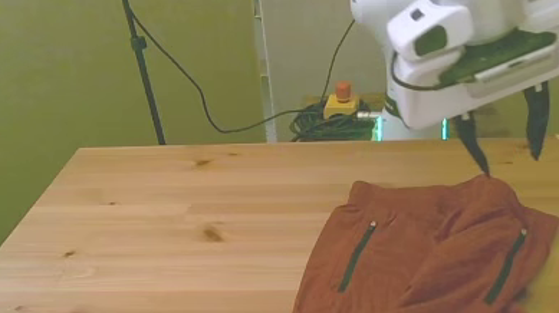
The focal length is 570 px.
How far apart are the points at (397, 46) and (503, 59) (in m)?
0.11
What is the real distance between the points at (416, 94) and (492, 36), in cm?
8.8
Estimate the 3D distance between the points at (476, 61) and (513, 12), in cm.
5.9
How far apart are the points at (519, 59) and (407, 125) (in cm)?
12.2
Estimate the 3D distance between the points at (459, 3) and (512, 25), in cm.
5.5
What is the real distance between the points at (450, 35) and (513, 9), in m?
0.06
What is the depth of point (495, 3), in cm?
47.9
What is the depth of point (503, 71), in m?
0.54
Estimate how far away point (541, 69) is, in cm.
54.4
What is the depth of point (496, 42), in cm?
51.1
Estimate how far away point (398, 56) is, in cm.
50.9
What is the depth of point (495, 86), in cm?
54.9
